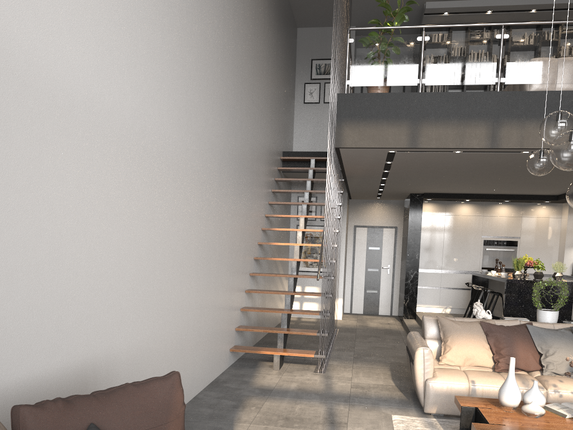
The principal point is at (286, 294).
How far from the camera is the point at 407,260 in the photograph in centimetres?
988

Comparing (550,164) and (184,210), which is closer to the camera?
(550,164)

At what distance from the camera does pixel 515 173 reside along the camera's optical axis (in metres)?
6.93

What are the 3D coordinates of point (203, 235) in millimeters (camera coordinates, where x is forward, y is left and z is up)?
(4839, 815, 580)

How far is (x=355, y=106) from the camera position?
18.2ft

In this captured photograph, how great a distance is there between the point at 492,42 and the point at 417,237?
477 cm

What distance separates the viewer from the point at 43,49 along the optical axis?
2350mm

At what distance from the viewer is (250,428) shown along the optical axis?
159 inches

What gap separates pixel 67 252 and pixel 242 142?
3934 millimetres

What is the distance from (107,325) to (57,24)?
1.66m

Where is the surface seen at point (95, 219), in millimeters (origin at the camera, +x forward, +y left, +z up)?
(2885, 1122, 442)

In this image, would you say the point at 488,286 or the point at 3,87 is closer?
the point at 3,87

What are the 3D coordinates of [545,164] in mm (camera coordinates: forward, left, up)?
(3446, -1821, 917)

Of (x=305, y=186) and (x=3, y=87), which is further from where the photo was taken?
(x=305, y=186)

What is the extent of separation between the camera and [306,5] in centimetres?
906

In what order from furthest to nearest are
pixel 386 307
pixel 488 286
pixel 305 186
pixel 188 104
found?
pixel 386 307 → pixel 305 186 → pixel 488 286 → pixel 188 104

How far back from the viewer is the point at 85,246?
2.79 meters

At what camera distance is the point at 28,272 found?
2.32 metres

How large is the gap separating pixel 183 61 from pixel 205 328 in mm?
2489

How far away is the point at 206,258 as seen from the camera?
4961 millimetres

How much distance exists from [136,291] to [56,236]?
98 cm

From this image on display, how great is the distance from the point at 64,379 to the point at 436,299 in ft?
28.5

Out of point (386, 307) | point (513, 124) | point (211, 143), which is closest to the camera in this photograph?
point (211, 143)
